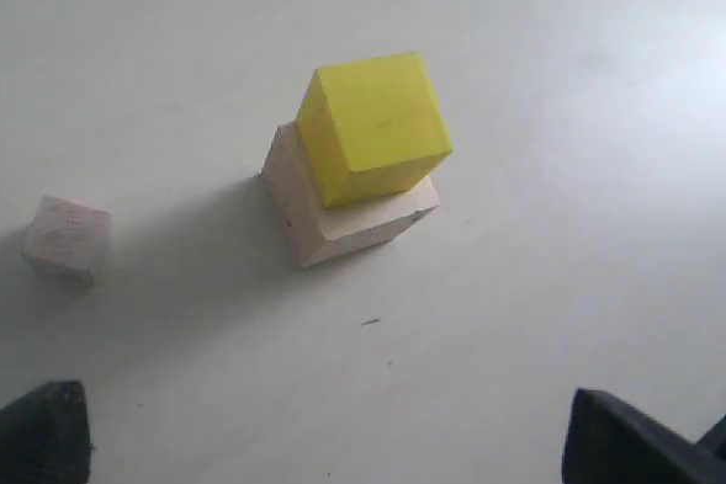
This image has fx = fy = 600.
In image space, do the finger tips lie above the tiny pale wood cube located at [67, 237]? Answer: No.
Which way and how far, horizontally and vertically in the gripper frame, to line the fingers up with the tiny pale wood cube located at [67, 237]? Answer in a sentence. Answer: Go 15.5cm to the left and 3.7cm down.
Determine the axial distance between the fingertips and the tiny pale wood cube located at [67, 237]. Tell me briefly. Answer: 24.1cm.
